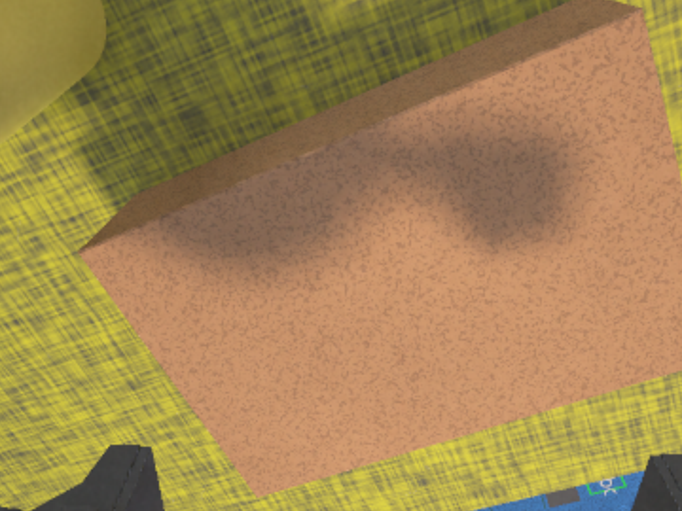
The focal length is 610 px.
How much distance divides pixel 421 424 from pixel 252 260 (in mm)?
92

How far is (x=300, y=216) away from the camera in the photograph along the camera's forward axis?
0.20m

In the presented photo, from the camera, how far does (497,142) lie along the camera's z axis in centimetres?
18.0

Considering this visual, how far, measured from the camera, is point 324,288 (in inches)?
8.19

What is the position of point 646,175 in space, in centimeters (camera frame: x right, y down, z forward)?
(9.3, -2.4, 18.1)

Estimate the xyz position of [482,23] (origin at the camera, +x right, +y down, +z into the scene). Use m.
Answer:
(0.051, -0.083, 0.216)

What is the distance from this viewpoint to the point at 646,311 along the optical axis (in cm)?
20.3

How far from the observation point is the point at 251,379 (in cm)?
22.8

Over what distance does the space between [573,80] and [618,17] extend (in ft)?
0.06

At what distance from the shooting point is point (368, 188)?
19.0 cm

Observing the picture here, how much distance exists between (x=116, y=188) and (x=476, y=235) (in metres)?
0.15

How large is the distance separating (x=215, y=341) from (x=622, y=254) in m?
0.14

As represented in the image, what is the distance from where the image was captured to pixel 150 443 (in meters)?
0.32

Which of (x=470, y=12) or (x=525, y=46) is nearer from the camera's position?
(x=525, y=46)

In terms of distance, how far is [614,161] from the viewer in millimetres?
180

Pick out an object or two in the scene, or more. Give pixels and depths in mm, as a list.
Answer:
- box (425, 254): 199 mm
